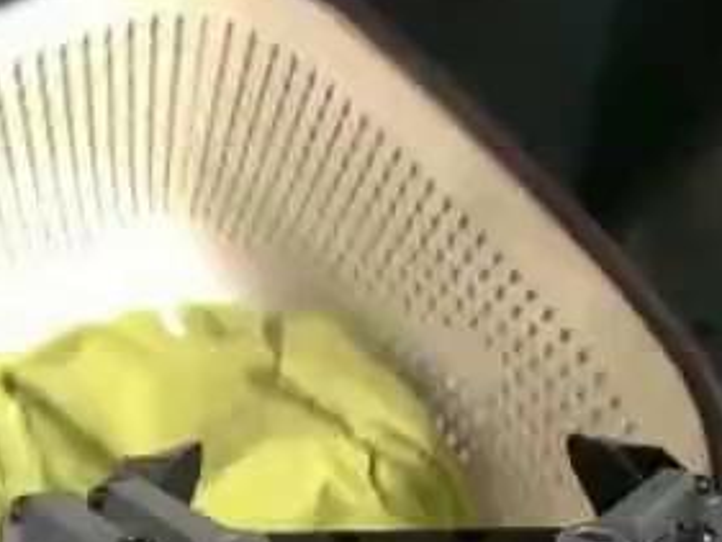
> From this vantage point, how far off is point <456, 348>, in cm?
48.2
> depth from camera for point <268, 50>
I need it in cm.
45.7
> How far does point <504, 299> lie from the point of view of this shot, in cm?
44.8
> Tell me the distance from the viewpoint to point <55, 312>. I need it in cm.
52.3
